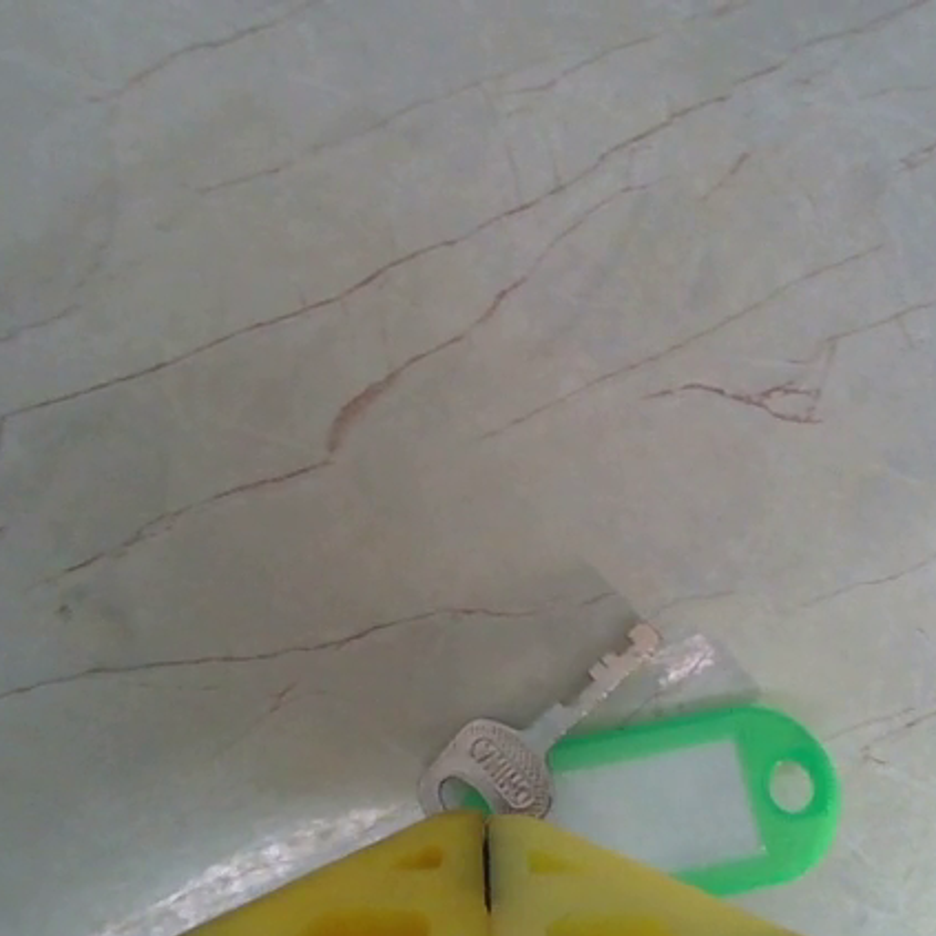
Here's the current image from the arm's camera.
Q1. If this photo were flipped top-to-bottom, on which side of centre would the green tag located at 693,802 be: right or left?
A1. Right

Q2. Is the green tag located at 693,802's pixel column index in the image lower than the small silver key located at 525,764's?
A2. No

